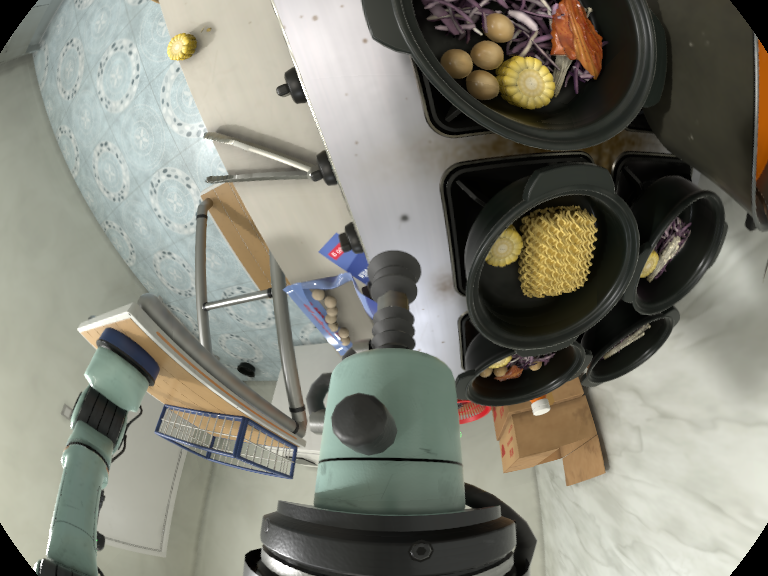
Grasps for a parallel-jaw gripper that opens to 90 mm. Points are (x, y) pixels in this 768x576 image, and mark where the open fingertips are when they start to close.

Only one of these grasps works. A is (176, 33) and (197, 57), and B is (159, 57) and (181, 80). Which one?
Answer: A

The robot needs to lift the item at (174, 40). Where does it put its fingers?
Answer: [[181, 66], [190, 27]]

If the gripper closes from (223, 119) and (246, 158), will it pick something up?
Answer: Yes

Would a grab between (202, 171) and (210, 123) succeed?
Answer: No

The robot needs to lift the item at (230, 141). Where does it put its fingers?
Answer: [[249, 185], [262, 137]]

